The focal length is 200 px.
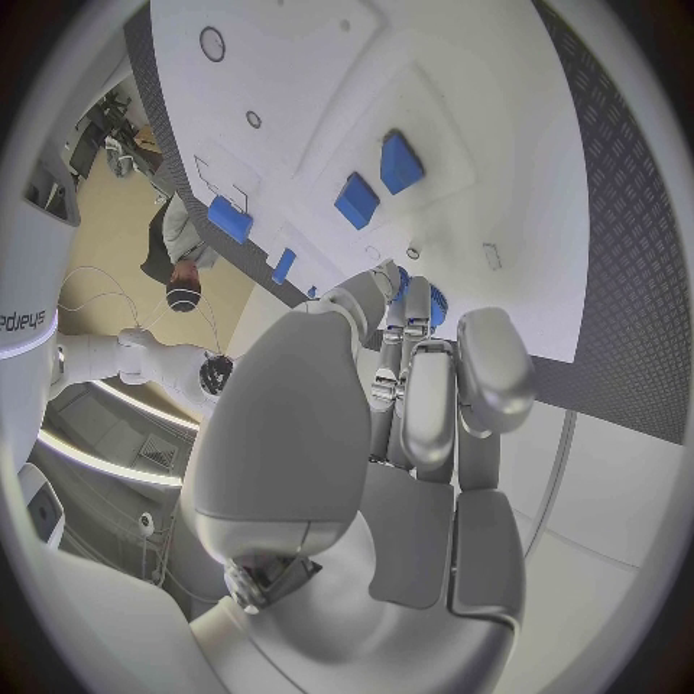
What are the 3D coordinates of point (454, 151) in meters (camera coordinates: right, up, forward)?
(0.047, 0.071, 0.064)

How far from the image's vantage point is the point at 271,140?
10.3cm

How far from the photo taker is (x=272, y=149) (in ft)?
0.360

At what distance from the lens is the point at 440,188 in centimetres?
8.3

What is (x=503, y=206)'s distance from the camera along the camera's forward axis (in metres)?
0.073

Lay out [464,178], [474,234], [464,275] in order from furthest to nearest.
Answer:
[464,275] → [474,234] → [464,178]

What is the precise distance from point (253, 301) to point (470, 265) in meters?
2.042

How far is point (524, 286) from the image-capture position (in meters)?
0.104

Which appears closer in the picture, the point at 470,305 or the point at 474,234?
the point at 474,234

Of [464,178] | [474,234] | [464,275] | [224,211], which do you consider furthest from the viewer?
[224,211]

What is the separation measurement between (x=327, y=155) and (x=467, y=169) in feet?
0.267

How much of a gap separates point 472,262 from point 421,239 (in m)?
0.039

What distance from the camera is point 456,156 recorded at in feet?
0.216

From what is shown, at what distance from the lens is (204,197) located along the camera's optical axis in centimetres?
23.0

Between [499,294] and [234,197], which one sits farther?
[234,197]

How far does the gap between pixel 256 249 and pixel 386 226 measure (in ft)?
1.098

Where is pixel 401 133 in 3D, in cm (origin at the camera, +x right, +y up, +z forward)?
(2.4, 8.0, 6.9)

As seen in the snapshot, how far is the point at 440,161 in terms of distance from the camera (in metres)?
0.071

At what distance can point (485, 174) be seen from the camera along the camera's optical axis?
0.066 meters

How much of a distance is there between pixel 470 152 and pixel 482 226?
40 mm

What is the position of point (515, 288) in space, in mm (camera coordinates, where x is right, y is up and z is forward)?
(119, 35, 110)

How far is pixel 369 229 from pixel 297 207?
0.255ft
